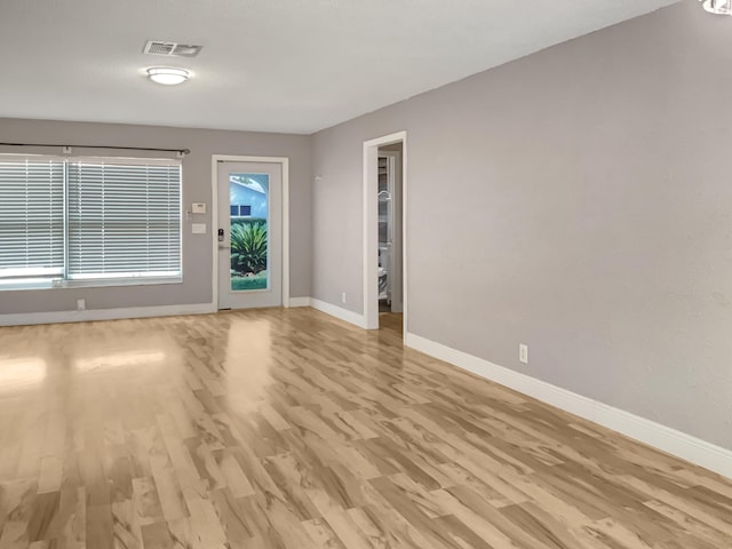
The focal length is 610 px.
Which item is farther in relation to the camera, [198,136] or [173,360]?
[198,136]

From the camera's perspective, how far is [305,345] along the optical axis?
6.05 metres

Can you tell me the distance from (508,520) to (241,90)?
445 cm

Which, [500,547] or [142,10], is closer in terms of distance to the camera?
[500,547]

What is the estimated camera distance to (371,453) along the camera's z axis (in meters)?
3.28

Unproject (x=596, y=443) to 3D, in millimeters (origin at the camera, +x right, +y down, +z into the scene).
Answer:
(1295, 948, 3445)

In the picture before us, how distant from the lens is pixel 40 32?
3.87m

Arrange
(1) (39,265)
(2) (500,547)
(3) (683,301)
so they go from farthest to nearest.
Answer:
(1) (39,265) > (3) (683,301) > (2) (500,547)

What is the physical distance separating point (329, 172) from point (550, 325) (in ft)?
14.8

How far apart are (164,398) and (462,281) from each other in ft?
8.25

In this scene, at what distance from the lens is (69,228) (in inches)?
296

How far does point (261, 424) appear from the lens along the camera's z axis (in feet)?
12.2

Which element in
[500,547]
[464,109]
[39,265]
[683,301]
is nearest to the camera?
[500,547]

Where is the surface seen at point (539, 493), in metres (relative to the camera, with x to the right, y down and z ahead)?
(0.79, 1.00, 2.80)

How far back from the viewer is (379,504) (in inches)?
105

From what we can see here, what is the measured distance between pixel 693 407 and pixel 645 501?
2.43 feet

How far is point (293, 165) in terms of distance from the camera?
8.55 meters

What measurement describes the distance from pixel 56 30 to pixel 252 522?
3206 mm

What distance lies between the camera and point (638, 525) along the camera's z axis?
8.22 feet

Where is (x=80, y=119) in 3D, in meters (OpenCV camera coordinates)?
(-3.37, -1.83, 7.25)

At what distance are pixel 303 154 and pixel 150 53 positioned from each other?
14.2 feet

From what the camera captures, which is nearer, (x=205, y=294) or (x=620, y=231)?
(x=620, y=231)

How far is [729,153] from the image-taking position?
299 centimetres
